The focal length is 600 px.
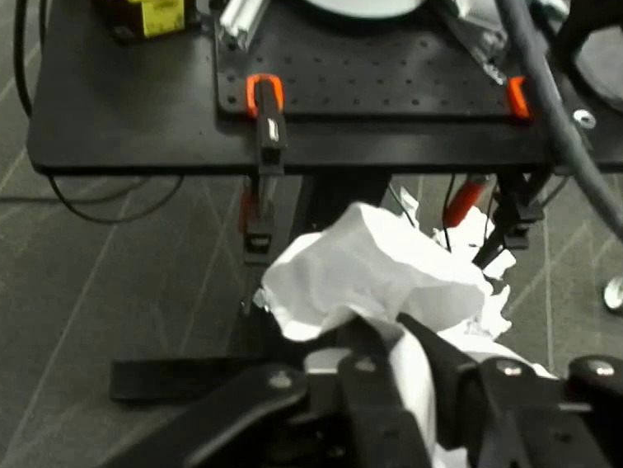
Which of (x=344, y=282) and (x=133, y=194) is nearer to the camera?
(x=344, y=282)

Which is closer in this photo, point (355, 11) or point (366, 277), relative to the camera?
point (366, 277)

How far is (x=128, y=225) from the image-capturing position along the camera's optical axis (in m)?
1.29

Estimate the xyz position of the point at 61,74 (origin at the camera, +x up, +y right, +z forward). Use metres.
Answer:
(0.130, -0.205, 0.486)

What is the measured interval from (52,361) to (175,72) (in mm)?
784

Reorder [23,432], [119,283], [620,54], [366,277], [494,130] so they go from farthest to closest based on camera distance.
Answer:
[119,283] > [23,432] > [620,54] > [494,130] > [366,277]

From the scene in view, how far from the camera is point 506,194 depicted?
0.55 metres

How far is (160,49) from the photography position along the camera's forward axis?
51.7cm

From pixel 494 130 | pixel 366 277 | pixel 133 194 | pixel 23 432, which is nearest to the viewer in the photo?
pixel 366 277

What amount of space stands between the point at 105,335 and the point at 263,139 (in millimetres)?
809

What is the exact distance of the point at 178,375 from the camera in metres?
1.06

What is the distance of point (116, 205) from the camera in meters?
1.31

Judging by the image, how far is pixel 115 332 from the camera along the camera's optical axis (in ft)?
3.74

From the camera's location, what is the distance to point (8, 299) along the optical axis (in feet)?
3.76

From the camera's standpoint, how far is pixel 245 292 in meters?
1.24

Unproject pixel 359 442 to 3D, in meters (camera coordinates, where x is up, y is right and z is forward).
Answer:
(-0.033, 0.007, 0.094)

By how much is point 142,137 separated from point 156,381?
691 mm

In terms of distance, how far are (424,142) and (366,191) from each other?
0.10 m

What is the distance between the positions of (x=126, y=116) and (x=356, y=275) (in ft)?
1.21

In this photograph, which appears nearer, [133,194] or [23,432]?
[23,432]

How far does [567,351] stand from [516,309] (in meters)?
0.13

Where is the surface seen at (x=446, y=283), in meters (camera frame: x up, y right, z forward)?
(-0.012, 0.032, 0.149)

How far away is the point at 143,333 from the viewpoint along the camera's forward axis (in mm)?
1148
